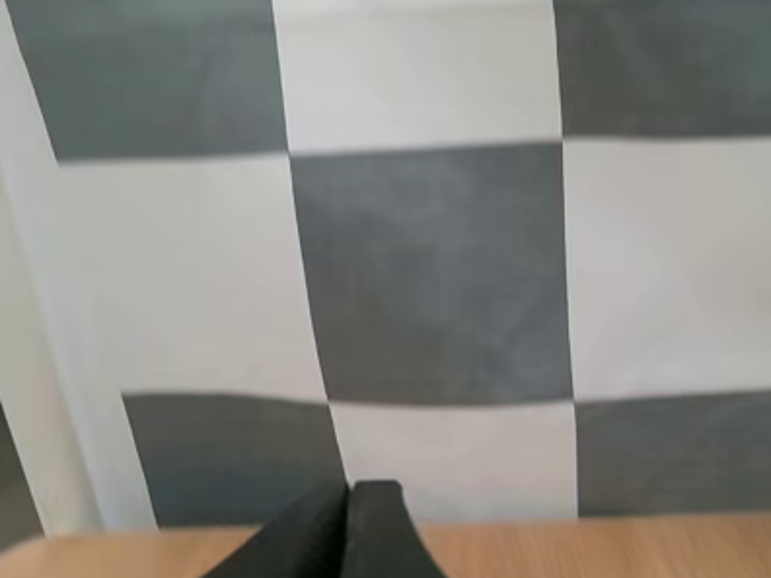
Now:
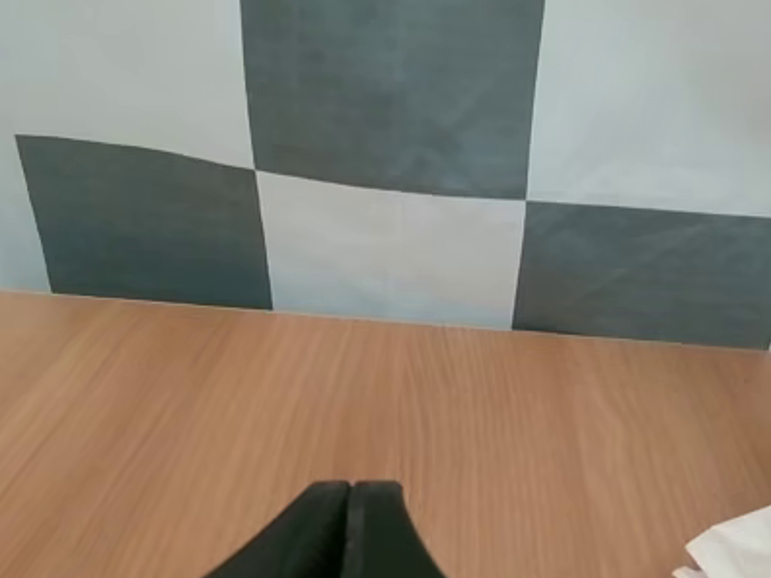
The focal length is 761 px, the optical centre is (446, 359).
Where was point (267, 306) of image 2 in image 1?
hidden
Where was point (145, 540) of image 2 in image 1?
out of view
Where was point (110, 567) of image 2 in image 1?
out of view
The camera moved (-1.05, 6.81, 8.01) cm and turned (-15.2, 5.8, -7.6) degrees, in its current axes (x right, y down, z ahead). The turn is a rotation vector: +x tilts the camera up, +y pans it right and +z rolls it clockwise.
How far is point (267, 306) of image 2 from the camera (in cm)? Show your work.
In image 1: hidden, so can't triangulate
Depth by eye ≈ 47.6 cm
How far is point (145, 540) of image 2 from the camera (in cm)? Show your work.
In image 1: out of view, so can't triangulate
Depth by eye ≈ 29.8 cm
